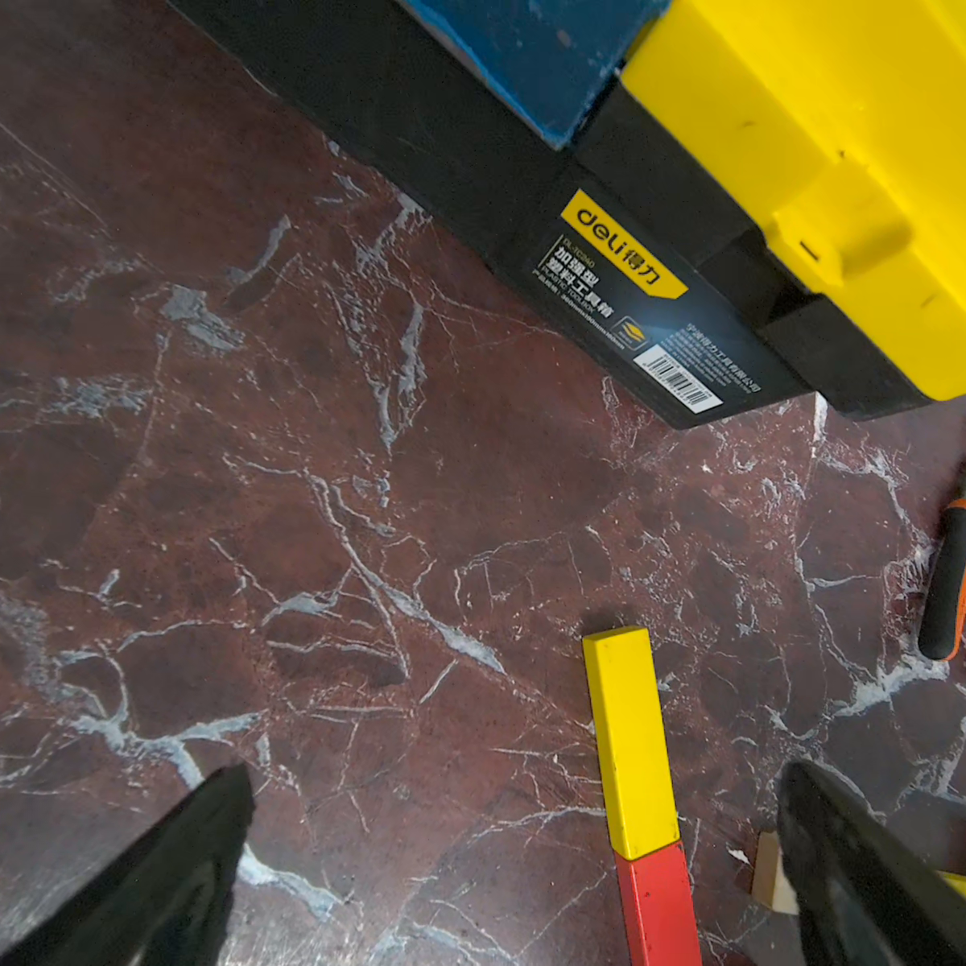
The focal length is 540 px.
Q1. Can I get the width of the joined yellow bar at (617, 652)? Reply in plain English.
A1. The true width of the joined yellow bar at (617, 652) is 3.2 cm.

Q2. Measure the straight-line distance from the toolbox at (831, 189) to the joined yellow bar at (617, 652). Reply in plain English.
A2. Measured point to point, the toolbox at (831, 189) and the joined yellow bar at (617, 652) are 18.5 cm apart.

